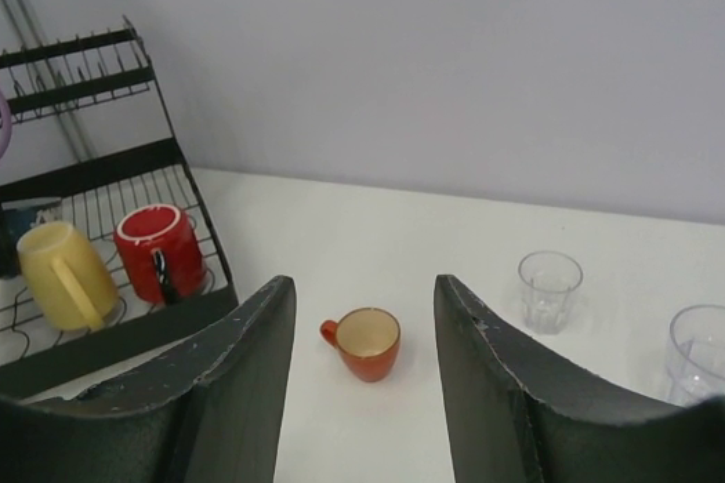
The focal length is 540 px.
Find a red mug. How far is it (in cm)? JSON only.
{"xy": [153, 238], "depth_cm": 58.3}
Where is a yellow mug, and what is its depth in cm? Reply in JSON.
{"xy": [68, 279], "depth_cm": 56.2}
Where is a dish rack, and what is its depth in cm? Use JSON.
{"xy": [4, 345], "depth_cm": 61.3}
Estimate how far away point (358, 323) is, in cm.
54.4
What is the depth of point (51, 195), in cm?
84.7
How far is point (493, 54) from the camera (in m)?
0.66
